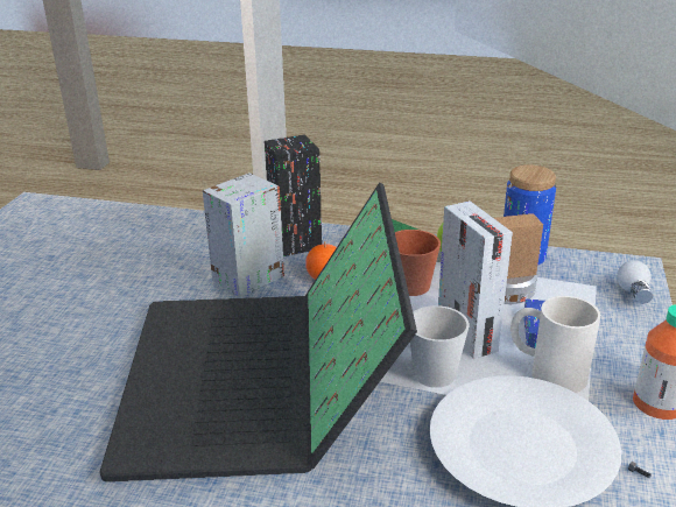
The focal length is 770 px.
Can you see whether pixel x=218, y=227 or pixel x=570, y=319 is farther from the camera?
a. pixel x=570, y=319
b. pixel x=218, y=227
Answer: b.
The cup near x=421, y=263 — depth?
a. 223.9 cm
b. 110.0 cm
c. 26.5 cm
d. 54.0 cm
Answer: b.
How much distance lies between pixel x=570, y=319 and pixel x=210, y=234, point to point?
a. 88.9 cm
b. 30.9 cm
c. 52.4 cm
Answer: c.
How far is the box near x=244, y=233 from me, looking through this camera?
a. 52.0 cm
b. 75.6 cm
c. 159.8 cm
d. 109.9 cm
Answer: d.
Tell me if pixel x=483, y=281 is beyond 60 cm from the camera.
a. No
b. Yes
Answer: b.
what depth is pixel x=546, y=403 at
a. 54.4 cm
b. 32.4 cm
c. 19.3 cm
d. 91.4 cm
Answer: d.
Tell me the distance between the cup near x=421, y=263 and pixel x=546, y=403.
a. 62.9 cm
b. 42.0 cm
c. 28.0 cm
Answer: c.
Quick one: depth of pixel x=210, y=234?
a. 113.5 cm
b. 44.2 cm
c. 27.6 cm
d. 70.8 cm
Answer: a.
